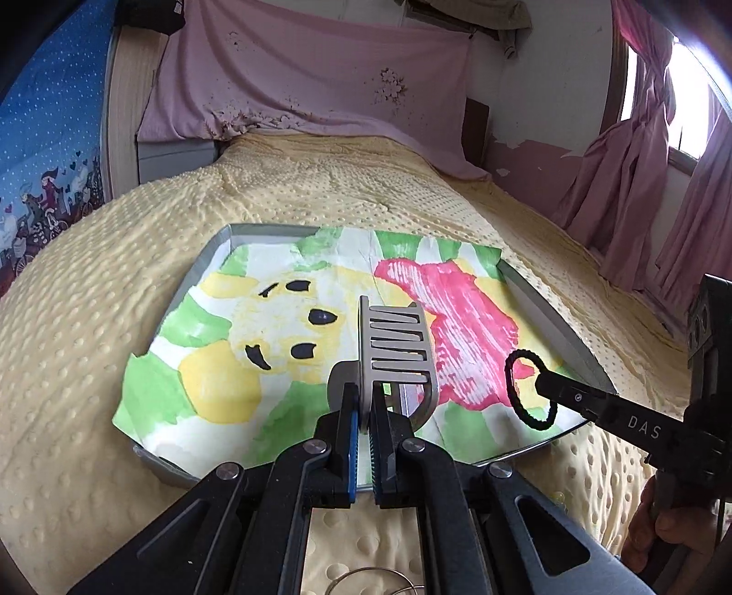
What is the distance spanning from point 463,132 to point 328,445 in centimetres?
183.7

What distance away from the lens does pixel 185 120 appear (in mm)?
811

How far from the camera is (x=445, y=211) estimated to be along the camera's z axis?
55.8 cm

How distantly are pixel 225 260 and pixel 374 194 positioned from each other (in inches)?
16.15

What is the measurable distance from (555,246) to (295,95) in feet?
4.282

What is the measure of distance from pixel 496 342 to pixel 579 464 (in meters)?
0.142

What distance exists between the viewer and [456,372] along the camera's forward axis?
0.665 feet

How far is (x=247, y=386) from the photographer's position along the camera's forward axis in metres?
0.159

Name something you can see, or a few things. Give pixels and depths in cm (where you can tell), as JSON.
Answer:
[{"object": "yellow dotted blanket", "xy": [298, 192], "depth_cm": 46.7}, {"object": "blue patterned cloth", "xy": [46, 137]}, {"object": "pink sheet", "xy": [311, 69]}]

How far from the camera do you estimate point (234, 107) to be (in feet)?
2.947

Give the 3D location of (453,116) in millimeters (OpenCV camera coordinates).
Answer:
(541, -1188, 1280)

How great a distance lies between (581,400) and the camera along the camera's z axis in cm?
12.5

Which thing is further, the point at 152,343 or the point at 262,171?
the point at 262,171

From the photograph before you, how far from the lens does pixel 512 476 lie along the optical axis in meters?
0.060

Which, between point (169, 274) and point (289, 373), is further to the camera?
point (169, 274)

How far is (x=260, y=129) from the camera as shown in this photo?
3.137 feet

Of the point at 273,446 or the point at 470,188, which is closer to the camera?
the point at 273,446

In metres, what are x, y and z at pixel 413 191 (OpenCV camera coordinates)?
(0.130, -0.320, 0.648)
